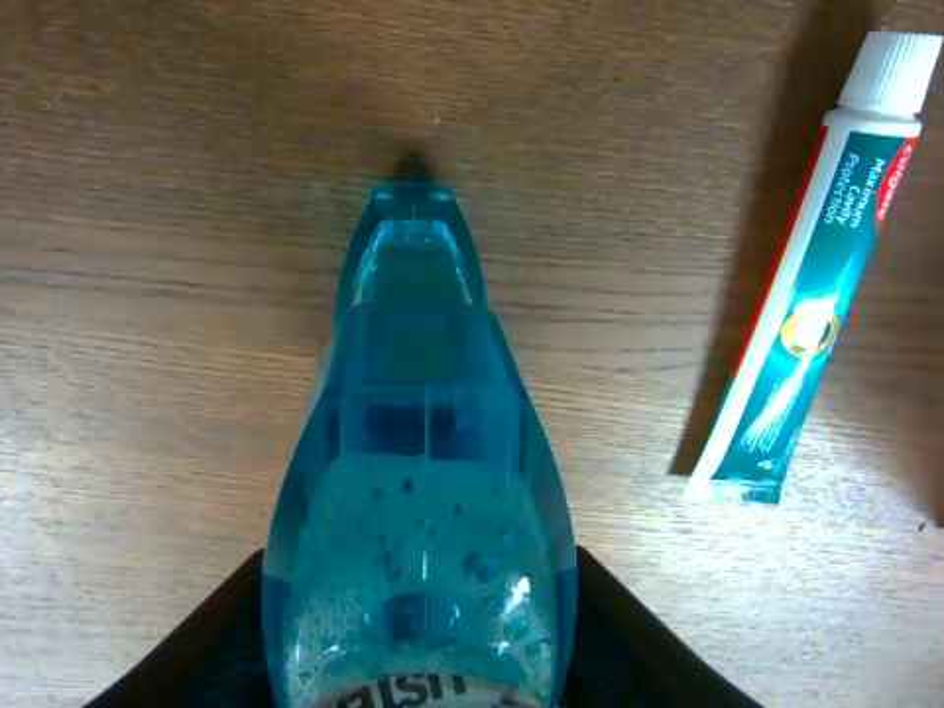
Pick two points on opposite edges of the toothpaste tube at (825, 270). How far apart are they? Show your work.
Actual span ≈ 2.2 cm
Opposite edges: (781, 254), (857, 282)
Span in the image = √((857 - 781)² + (282 - 254)²) = 81 px
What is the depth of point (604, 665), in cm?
6.8
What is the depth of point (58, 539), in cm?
23.0
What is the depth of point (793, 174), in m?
0.180
